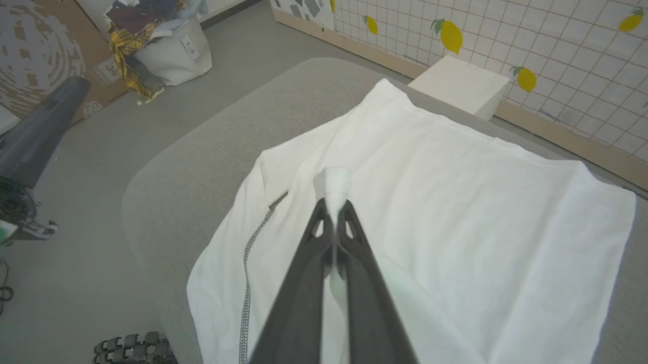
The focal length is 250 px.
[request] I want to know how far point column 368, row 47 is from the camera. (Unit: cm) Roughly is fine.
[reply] ~109 centimeters
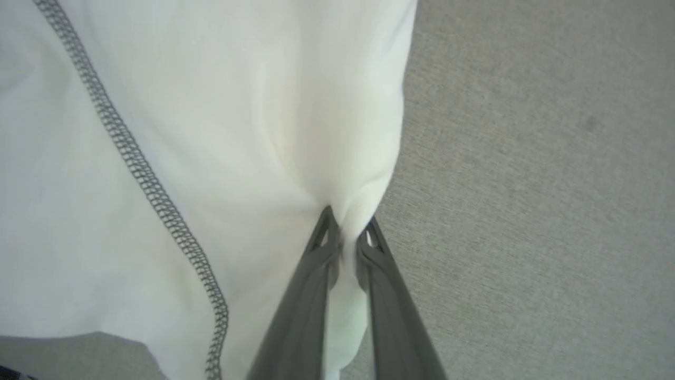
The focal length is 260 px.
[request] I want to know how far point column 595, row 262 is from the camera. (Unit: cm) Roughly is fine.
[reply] ~14 centimeters
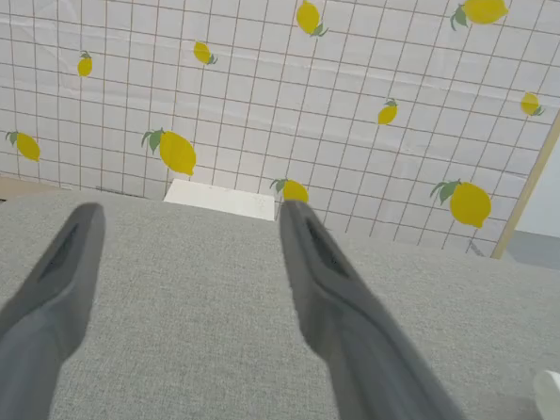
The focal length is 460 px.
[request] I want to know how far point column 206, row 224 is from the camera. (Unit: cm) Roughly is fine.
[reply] ~44 centimeters
